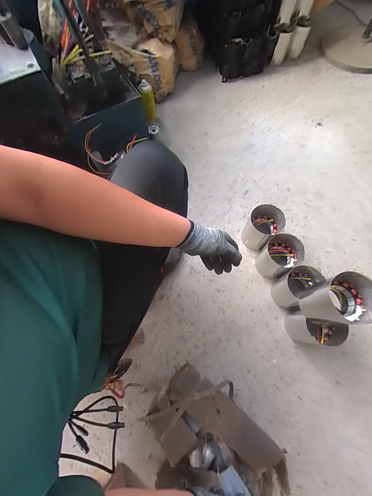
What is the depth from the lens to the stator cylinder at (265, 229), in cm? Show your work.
Opposite edges: (242, 242), (280, 209)
True span across the line of sight ≈ 19.2 cm
Apparent span = sqrt((280 - 242)^2 + (242 - 209)^2) = 50 px
Focal length ≈ 220 px
Depth = focal length * true span / apparent span = 220 * 19.2 / 50 = 84.5 cm
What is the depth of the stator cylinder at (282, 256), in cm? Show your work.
Opposite edges: (256, 270), (300, 240)
True span across the line of sight ≈ 19.3 cm
Apparent span = sqrt((300 - 256)^2 + (270 - 240)^2) = 53 px
Depth = focal length * true span / apparent span = 220 * 19.3 / 53 = 80.1 cm
